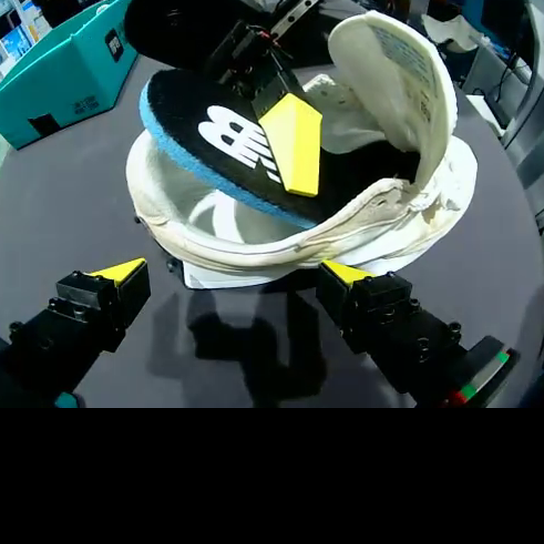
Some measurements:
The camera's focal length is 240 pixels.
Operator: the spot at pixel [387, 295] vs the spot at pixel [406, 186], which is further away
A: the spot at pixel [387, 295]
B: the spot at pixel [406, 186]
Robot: B
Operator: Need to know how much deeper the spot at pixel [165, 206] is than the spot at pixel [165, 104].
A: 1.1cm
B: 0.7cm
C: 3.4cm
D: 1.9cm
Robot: C
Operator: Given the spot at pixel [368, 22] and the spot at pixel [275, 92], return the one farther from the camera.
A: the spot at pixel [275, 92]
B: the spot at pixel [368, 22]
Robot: A
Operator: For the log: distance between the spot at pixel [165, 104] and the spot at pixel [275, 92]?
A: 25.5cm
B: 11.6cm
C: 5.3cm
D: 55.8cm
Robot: C
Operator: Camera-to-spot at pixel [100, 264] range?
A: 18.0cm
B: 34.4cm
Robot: A
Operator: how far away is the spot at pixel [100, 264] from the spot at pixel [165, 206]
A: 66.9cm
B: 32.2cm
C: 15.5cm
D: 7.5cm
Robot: C
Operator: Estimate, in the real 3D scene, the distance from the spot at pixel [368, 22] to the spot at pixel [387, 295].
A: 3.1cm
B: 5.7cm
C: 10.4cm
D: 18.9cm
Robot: C
